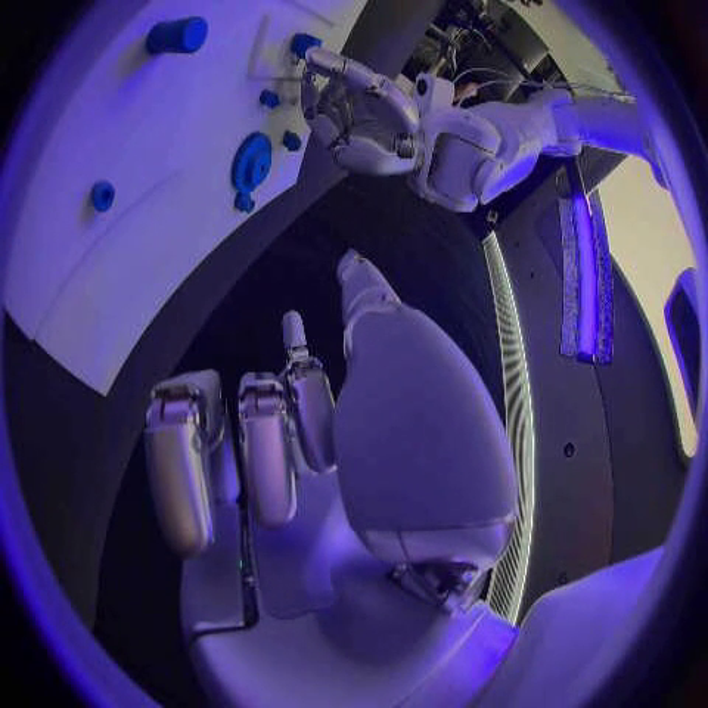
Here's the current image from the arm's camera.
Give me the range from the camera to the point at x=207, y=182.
138 millimeters
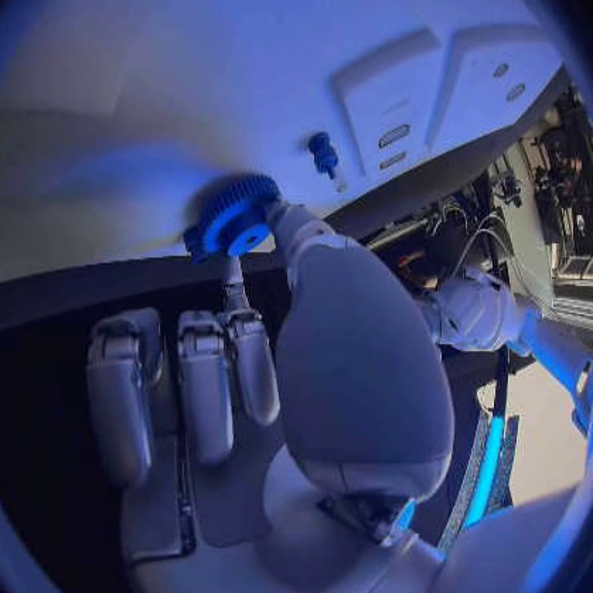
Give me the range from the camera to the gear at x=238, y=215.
107 millimeters
